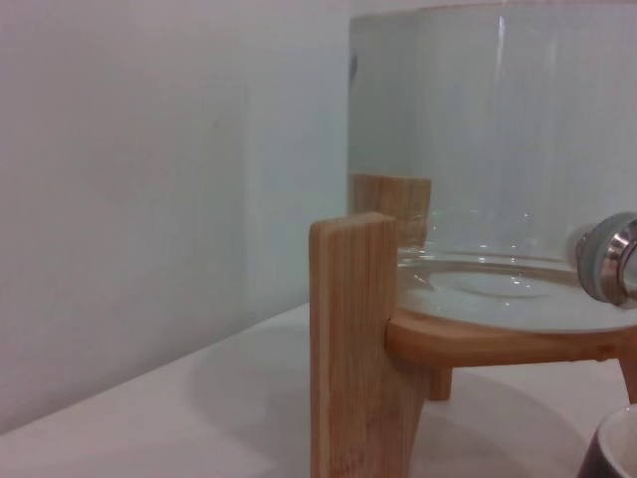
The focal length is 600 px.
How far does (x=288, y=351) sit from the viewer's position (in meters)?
0.45

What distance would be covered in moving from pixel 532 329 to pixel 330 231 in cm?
8.4

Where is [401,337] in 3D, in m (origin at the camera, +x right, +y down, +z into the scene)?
(0.034, 0.036, 0.231)

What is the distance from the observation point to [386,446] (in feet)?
0.83

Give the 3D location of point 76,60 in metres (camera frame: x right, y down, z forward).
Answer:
(-0.132, -0.102, 0.343)

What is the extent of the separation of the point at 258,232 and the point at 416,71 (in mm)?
275

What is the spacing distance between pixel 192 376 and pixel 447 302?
225 millimetres

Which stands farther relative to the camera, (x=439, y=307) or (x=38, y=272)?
(x=38, y=272)

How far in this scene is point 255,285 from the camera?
1.622 feet

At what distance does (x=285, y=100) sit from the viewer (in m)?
0.48

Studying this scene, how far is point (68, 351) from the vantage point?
1.238 feet

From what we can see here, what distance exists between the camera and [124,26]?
1.185 feet

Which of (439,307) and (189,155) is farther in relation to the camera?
(189,155)

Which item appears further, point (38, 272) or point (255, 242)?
point (255, 242)

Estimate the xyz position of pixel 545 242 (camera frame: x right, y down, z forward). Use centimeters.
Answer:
(8.6, 0.0, 22.4)

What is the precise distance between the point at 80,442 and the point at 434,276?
8.72 inches

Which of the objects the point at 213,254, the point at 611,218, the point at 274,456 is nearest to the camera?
the point at 611,218

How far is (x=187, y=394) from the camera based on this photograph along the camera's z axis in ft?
1.26

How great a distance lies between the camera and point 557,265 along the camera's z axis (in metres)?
0.23

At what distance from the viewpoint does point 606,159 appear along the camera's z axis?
0.21 meters

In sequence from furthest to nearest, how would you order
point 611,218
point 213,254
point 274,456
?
point 213,254 > point 274,456 > point 611,218

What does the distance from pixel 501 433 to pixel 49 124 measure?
305 millimetres

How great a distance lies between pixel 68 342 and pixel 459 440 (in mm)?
239
